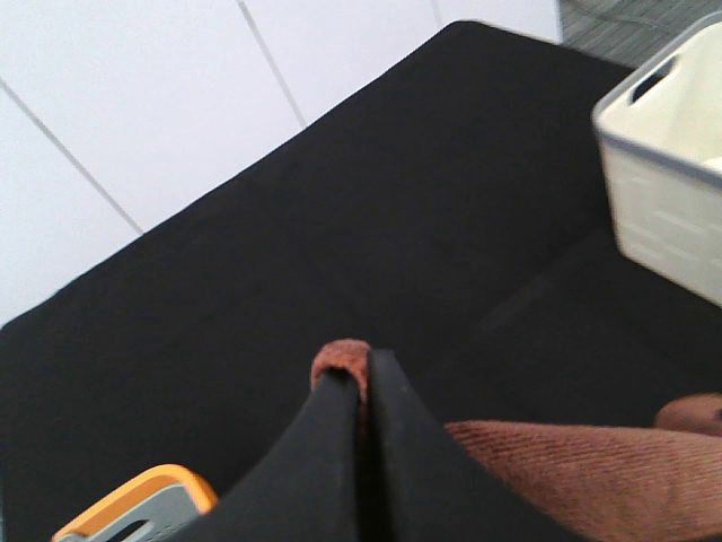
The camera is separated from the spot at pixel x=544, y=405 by 0.62 meters.
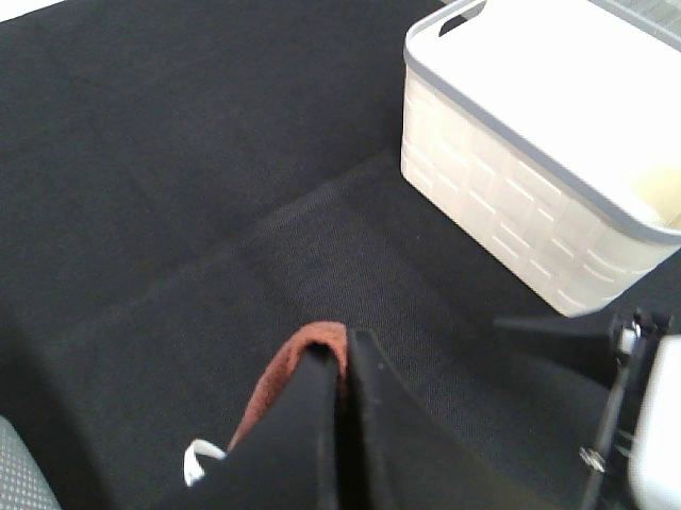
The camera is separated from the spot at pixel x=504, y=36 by 0.71 meters.
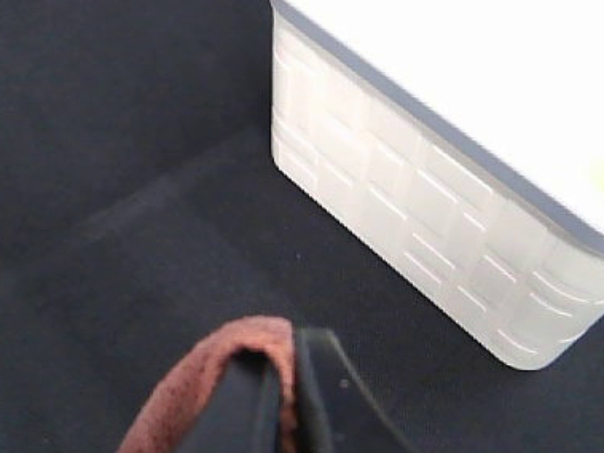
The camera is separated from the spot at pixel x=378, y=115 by 0.58 meters.
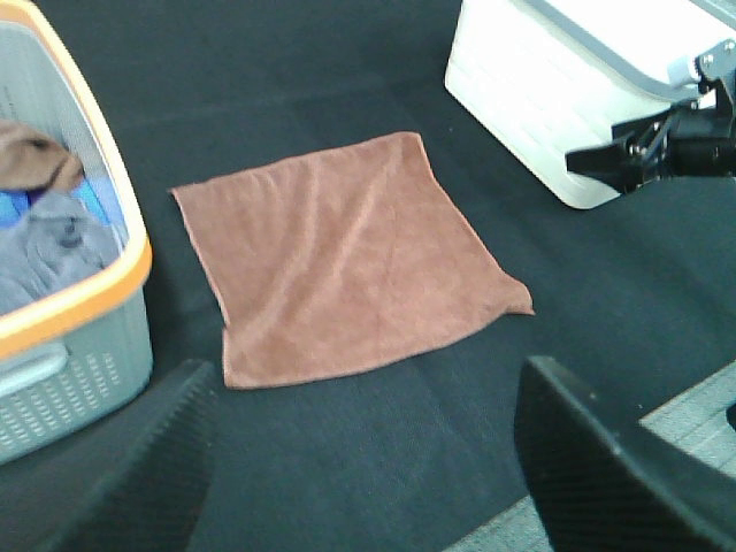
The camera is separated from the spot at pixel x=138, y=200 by 0.64 meters.
